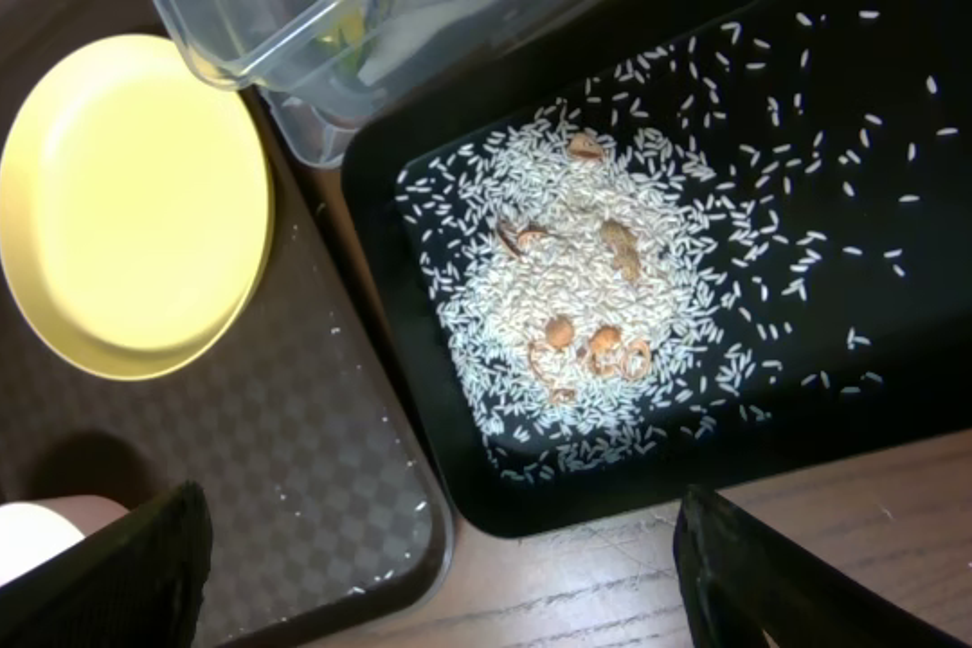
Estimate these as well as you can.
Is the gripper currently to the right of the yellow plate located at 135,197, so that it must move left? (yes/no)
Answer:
yes
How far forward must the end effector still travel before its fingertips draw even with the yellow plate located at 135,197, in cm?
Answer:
26.1
